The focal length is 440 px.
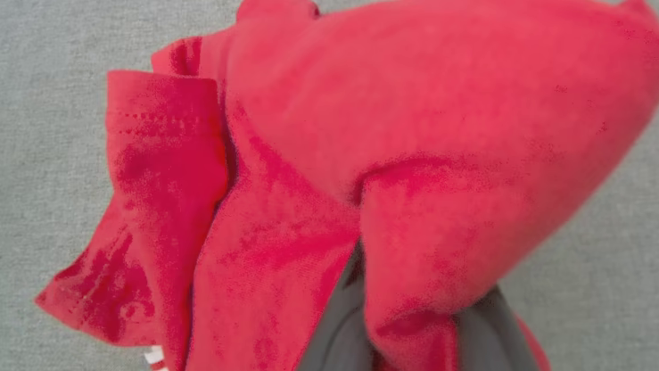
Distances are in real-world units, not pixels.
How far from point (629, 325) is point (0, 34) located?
1.215ft

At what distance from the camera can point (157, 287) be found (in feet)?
0.57

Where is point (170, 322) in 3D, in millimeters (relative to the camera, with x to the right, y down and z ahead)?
(-58, 51, 172)

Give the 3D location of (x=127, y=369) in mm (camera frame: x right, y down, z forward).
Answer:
(-89, 83, 209)

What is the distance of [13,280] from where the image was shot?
0.24 meters

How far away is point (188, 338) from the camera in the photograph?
0.570ft

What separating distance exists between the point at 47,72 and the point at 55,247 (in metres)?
0.10

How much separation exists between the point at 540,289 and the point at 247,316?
0.11m

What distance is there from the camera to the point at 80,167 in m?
0.24

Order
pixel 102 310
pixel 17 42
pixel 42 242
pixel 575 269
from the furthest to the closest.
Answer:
1. pixel 17 42
2. pixel 42 242
3. pixel 102 310
4. pixel 575 269

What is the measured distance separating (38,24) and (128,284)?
0.18 metres

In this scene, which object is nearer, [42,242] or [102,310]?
[102,310]

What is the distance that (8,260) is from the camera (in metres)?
0.24

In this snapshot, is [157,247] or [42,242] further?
[42,242]

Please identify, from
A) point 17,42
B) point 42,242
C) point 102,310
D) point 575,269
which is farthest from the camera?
point 17,42

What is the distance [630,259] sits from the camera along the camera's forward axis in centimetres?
15.8

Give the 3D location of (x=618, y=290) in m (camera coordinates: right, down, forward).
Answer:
(0.115, 0.042, 0.157)

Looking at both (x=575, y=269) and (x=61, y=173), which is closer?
(x=575, y=269)

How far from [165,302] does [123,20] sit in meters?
0.17

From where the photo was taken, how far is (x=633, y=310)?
0.15 m

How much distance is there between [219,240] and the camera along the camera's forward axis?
16.6 centimetres

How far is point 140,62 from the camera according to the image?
24.8cm

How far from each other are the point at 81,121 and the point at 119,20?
0.06 metres
